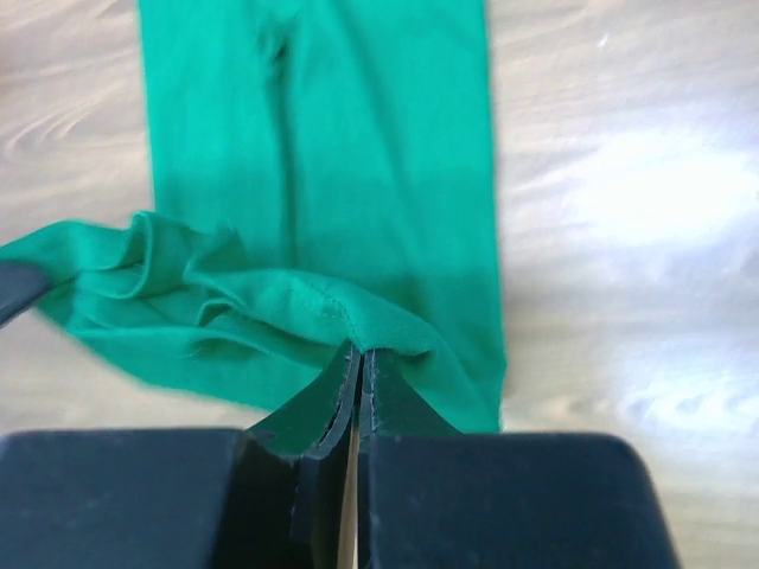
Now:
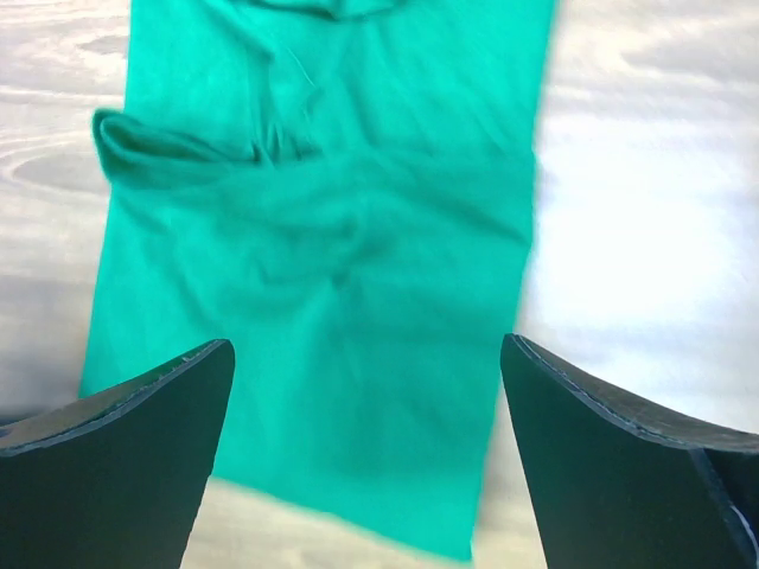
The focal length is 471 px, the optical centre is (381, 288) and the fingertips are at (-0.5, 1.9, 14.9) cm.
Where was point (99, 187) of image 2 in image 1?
[131, 127]
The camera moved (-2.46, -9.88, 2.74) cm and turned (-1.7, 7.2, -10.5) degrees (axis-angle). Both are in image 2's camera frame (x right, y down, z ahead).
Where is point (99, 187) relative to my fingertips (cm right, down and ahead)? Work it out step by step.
In image 1: (131, 127)
Lens distortion: small
With the camera's turn undone = (131, 127) rotated by (1.7, -7.2, 10.5) degrees = (85, 46)
Disparity in y = 46 - 187 = -141 px
Pixels from centre = 46 - 288 = -242 px
Depth = (focal length × move down - pixels from centre × move ahead) / disparity = (471 × (-9.88) - (-242) × 2.74) / (-141) = (-4653.48 - (-663.08)) / (-141) = -3990.4 / (-141) = 28.3 cm
Right of the camera ≈ -17.2 cm
Down from the camera ≈ -6.1 cm
Offset = (right, down, depth) - fingertips = (-17.2, -6.1, 28.3) - (-0.5, 1.9, 14.9) = (-16.7, -8.0, 13.4) cm
Between the fingers? no
